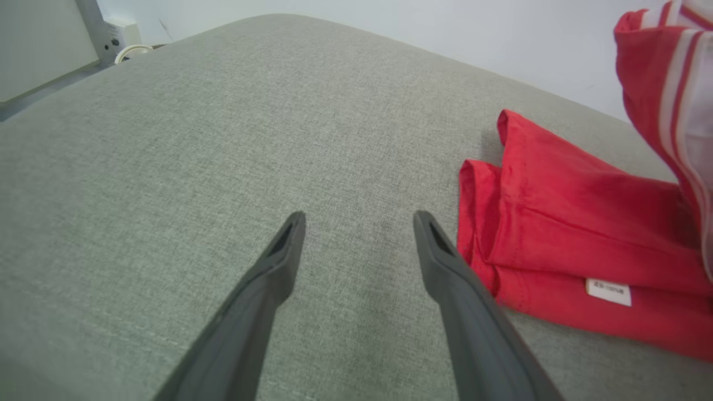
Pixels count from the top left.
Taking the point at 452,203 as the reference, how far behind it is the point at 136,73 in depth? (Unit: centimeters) 4 centimeters
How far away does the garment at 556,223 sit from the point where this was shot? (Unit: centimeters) 15 centimeters
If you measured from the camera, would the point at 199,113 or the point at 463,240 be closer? the point at 463,240
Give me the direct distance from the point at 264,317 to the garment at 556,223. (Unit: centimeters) 16 centimeters
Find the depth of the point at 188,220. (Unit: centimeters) 14 centimeters
